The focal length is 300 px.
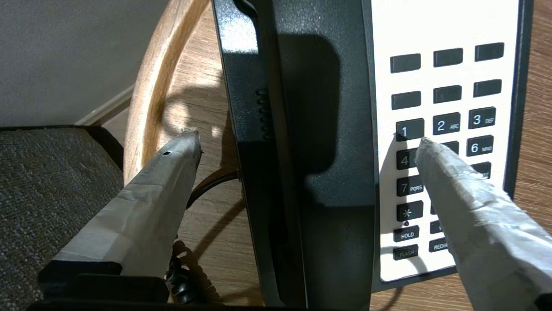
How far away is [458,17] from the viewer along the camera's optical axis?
0.145 metres

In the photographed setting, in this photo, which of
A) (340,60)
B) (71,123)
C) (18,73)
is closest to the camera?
(340,60)

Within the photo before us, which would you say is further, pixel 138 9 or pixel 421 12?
pixel 138 9

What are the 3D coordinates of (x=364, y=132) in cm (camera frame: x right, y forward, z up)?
(4.3, 14.2, 1.1)

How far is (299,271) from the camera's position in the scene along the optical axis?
148 mm

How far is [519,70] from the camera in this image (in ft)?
0.511

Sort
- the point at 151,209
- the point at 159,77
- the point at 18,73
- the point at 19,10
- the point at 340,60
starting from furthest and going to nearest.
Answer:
the point at 18,73 → the point at 19,10 → the point at 159,77 → the point at 340,60 → the point at 151,209

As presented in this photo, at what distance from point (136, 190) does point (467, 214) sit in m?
0.109

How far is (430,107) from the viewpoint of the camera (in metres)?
0.153

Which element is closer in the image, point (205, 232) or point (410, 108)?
point (410, 108)

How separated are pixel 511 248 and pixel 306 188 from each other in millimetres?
79

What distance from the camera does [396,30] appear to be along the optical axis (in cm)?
14.3

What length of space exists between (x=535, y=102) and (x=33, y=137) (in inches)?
24.45

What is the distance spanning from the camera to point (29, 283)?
0.964 feet

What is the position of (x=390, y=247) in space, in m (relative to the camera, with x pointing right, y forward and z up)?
(0.066, 0.169, -0.053)

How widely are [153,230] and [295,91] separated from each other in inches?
3.09

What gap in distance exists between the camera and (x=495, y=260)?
0.262ft

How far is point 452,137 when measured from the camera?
15.8cm

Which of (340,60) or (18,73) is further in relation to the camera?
(18,73)

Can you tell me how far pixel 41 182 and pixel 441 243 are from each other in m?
0.479

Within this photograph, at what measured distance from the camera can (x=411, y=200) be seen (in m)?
0.164

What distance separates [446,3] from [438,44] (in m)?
0.019

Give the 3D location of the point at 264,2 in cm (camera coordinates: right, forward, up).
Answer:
(-0.4, 12.4, 6.4)
